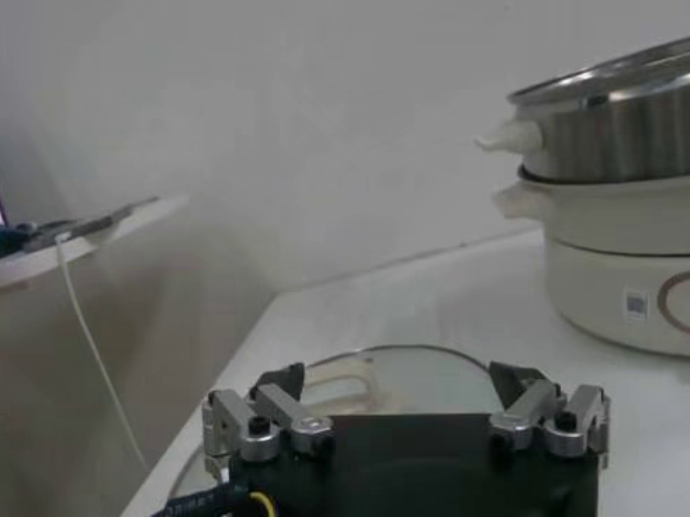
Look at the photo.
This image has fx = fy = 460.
Compare the depth of the spot at 97,79 and the spot at 609,23; which is closer to the camera?
the spot at 609,23
Compare the depth of the spot at 523,135 and the spot at 285,274; which is closer to the camera?
the spot at 523,135
Compare the depth of the spot at 481,204 and the spot at 565,250; which is closer to the camera?
the spot at 565,250
How far is the spot at 582,302 from me, looking through this camera in inches?
about 15.0 in
